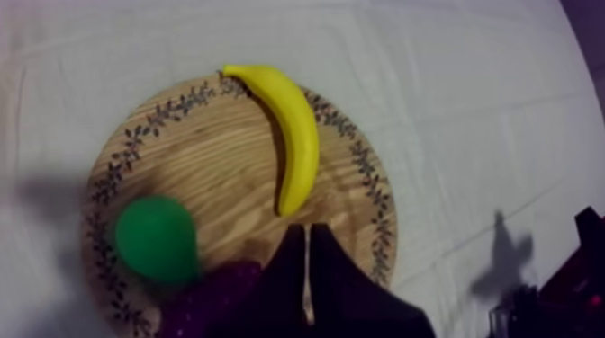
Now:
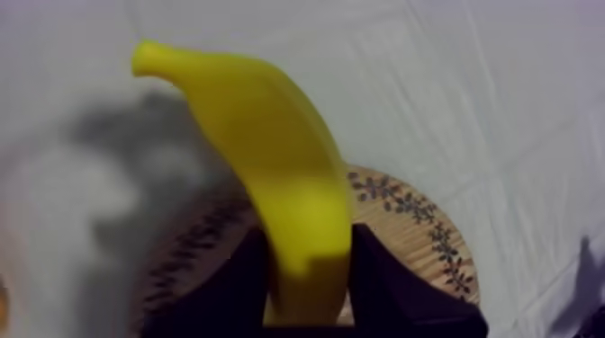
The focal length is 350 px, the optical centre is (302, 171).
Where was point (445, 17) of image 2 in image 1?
[383, 14]
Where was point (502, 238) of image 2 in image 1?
[417, 180]
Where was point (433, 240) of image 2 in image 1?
[353, 154]
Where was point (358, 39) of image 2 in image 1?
[316, 10]
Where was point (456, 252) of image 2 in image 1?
[373, 169]
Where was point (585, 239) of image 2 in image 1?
[499, 214]
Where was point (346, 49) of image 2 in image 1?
[305, 14]
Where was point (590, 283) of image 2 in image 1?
[507, 259]
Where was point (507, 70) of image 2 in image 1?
[429, 59]
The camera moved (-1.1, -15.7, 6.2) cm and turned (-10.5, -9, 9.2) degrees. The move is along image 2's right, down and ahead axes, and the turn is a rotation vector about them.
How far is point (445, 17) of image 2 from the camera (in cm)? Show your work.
Same point in image 1: (383, 14)
Lens distortion: too large to triangulate
Depth ≈ 30.8 cm
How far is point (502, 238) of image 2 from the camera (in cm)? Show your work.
Same point in image 1: (417, 180)
Lens distortion: too large to triangulate
Depth ≈ 30.9 cm
